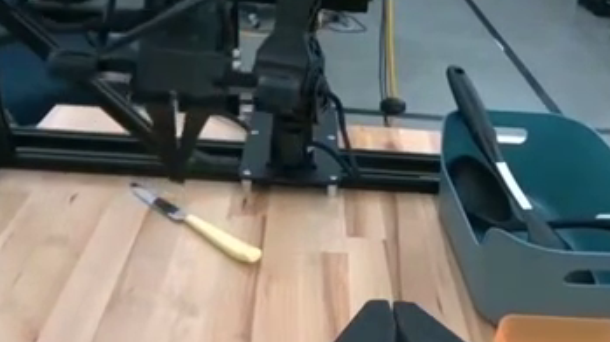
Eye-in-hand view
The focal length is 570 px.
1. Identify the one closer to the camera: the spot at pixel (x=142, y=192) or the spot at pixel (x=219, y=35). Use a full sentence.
Comparing how far the spot at pixel (x=142, y=192) and the spot at pixel (x=219, y=35) are from the camera, the nearer is the spot at pixel (x=219, y=35).
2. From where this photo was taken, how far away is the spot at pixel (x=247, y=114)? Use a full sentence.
Looking through the camera, the spot at pixel (x=247, y=114) is about 881mm away.
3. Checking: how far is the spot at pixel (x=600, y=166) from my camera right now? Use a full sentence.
In this image, the depth of the spot at pixel (x=600, y=166) is roughly 622mm.
